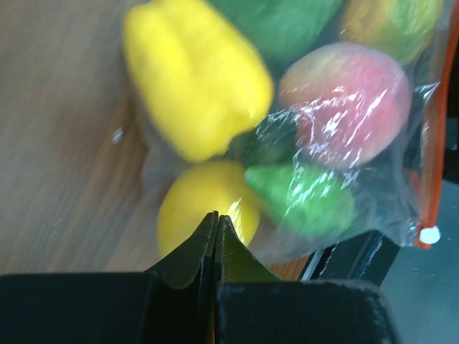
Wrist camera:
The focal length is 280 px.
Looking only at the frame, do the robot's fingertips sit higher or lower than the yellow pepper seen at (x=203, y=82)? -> lower
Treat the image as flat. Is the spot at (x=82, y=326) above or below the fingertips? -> below
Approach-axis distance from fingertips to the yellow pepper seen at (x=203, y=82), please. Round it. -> 2 inches
